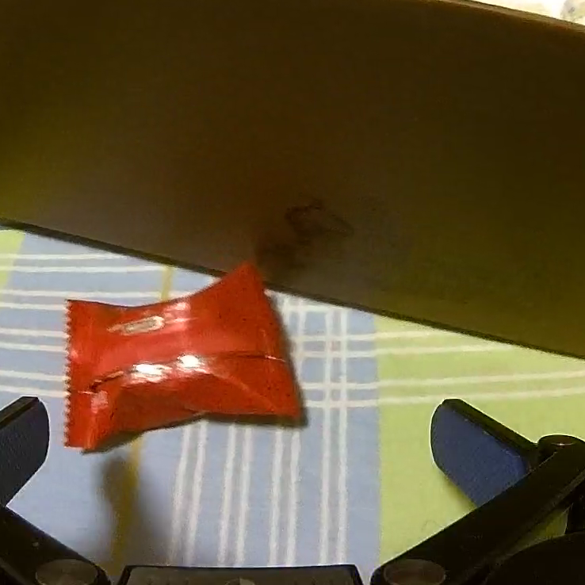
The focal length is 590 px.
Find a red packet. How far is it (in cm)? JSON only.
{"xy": [168, 362], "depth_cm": 17.6}
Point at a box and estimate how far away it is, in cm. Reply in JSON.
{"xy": [533, 180], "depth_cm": 12.3}
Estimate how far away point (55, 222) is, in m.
0.231
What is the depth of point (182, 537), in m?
0.165
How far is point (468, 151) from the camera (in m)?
0.124
